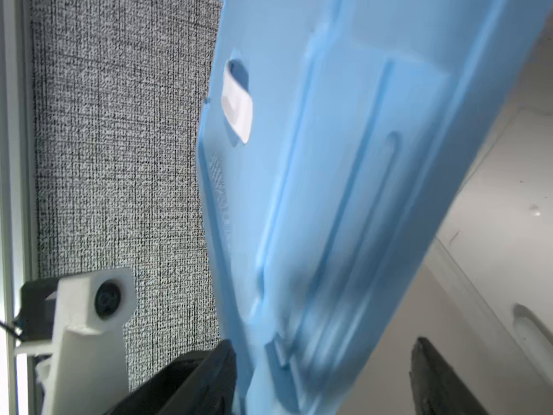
<question>What translation of the gripper, in its own frame, lands the fingertips on the blue lid?
1) right 1cm, then up 9cm, then forward 1cm 2) right 1cm, then down 9cm, then forward 1cm</question>
<answer>1)</answer>
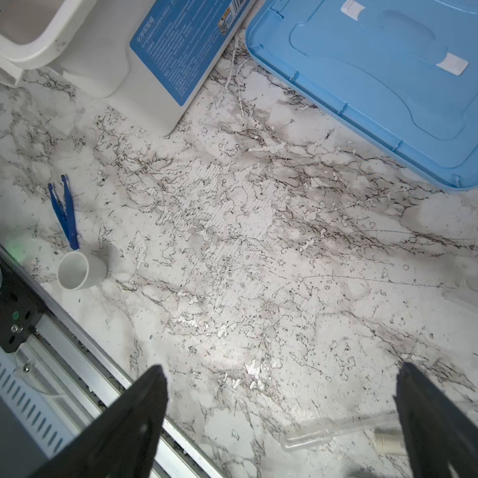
<question>What translation of the gripper, in its own frame, lands the fingertips on the blue lid @ column 440, row 77?
1) right 19cm, then down 10cm, then forward 28cm 2) left 19cm, then up 10cm, then forward 28cm 3) right 19cm, then up 10cm, then forward 28cm 4) left 19cm, then down 10cm, then forward 28cm</question>
<answer>3)</answer>
